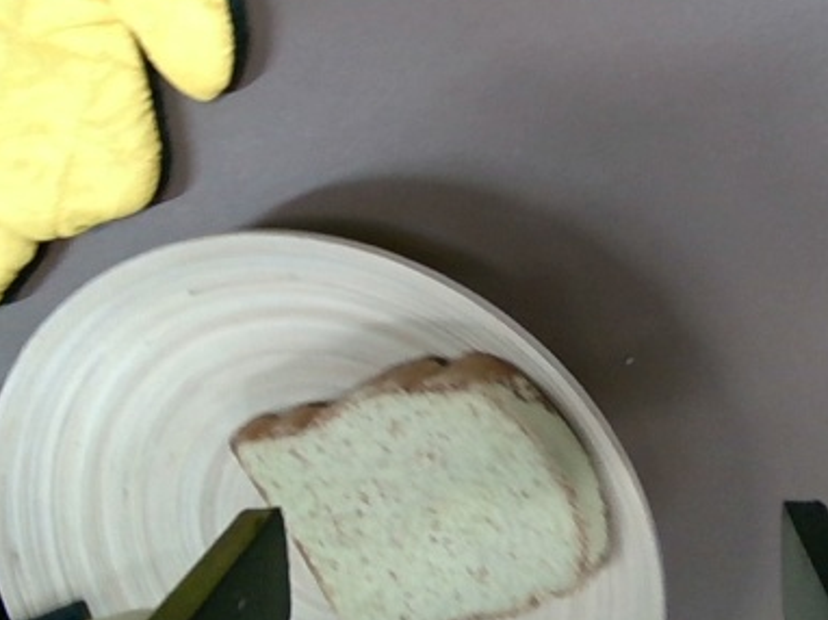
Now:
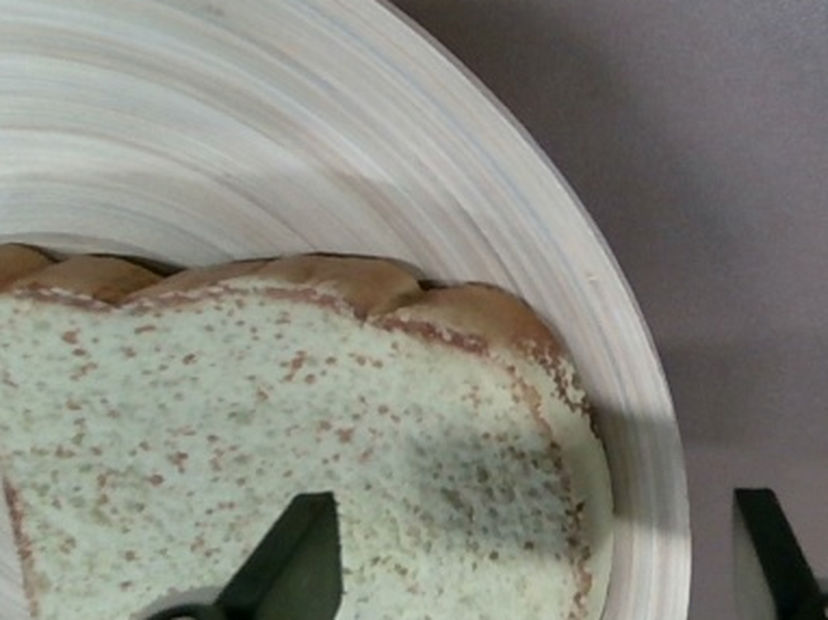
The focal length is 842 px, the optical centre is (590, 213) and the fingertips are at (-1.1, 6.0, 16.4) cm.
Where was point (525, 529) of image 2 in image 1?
[530, 474]
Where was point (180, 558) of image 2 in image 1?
[387, 553]
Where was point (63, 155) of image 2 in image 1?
[259, 366]
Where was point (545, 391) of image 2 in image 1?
[505, 398]
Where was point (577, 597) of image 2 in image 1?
[570, 502]
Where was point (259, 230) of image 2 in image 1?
[360, 368]
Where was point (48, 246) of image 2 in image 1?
[273, 411]
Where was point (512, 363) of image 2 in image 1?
[482, 389]
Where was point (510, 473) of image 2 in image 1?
[509, 446]
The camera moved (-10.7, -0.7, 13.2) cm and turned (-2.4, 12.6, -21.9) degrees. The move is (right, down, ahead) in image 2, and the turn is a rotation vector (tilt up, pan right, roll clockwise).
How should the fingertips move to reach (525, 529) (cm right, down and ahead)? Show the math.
Match in image 1: (530, 474)
Lens distortion: small
With the camera's turn undone = (530, 474) rotated by (2.4, -12.6, 21.9) degrees = (252, 371)
Shift in x = 252 - 525 = -273 px
Pixels from centre = 252 - 590 = -338 px
Depth = (focal length * move right - pixels from centre * move ahead) / shift = (842 * (-10.7) - (-338) * 13.2) / (-273) = (-9009.4 - (-4461.6)) / (-273) = -4547.8 / (-273) = 16.7 cm
Right of the camera = (x - centre x) * depth / focal length = (525 - 590) * 16.7 / 842 = -1.3 cm
Down from the camera = (y - centre y) * depth / focal length = (529 - 213) * 16.7 / 842 = 6.3 cm
Offset = (right, down, depth) - fingertips = (-1.3, 6.3, 16.7) - (-1.1, 6.0, 16.4) = (-0.2, 0.3, 0.3) cm
If I closed now, would that point be between the fingertips? yes
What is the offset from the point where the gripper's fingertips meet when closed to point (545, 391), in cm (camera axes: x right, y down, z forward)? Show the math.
Match in image 1: (505, 398)
Lens distortion: small
With the camera's turn undone = (505, 398) rotated by (2.4, -12.6, 21.9) degrees = (256, 288)
Shift in x = 256 - 545 = -289 px
Pixels from centre = 256 - 590 = -334 px
Depth = (focal length * move right - pixels from centre * move ahead) / shift = (842 * (-10.7) - (-334) * 13.2) / (-289) = (-9009.4 - (-4408.8)) / (-289) = -4600.6 / (-289) = 15.9 cm
Right of the camera = (x - centre x) * depth / focal length = (545 - 590) * 15.9 / 842 = -0.8 cm
Down from the camera = (y - centre y) * depth / focal length = (391 - 213) * 15.9 / 842 = 3.4 cm
Offset = (right, down, depth) - fingertips = (-0.8, 3.4, 15.9) - (-1.1, 6.0, 16.4) = (0.3, -2.6, -0.5) cm
If I closed now, would that point be between the fingertips? no
